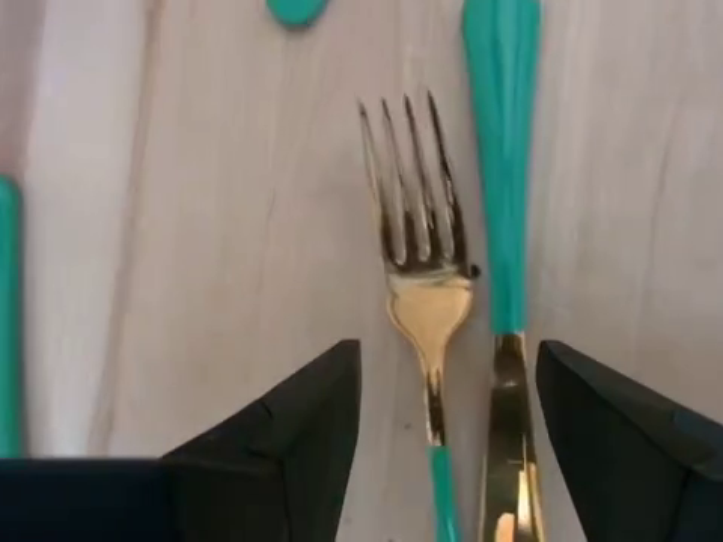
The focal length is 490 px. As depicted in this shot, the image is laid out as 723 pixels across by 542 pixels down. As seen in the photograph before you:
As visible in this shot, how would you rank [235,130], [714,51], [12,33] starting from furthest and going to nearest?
[12,33] → [235,130] → [714,51]

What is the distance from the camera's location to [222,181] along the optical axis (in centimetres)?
16.0

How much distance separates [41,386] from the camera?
173 millimetres

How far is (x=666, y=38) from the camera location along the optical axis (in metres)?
0.126

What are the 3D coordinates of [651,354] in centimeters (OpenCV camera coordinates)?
(7.7, 2.2, 12.2)

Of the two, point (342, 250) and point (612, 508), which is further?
point (342, 250)

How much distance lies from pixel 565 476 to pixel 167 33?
6.92 inches

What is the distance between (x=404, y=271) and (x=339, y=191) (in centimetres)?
3.2

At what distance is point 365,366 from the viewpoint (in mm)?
143

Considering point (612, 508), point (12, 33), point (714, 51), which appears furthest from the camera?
point (12, 33)

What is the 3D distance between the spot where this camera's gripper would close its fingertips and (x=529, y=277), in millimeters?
40

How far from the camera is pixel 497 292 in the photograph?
0.129 metres

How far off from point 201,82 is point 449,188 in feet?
0.295

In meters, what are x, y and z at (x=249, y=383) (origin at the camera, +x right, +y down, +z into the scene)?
(-0.034, 0.034, 0.153)

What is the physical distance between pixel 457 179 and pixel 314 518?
0.098 metres

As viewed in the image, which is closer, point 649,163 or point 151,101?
point 649,163

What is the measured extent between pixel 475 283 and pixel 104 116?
0.449 feet

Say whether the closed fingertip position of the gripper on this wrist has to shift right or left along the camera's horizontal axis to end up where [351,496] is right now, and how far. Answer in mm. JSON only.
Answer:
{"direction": "left", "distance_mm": 23}

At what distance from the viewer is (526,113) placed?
131 millimetres

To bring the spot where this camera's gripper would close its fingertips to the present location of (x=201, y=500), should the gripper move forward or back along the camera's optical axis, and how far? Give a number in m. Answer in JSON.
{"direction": "back", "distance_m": 0.068}

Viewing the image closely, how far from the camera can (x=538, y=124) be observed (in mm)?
134

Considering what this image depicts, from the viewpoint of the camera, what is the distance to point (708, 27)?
12.3 centimetres

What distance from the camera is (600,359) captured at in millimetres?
125

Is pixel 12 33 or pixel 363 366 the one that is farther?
pixel 12 33

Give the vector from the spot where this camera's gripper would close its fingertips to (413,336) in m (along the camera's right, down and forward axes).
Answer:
(-0.006, -0.001, 0.026)

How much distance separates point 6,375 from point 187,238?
0.262 feet

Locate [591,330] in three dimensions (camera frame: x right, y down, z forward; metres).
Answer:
(0.062, 0.016, 0.126)
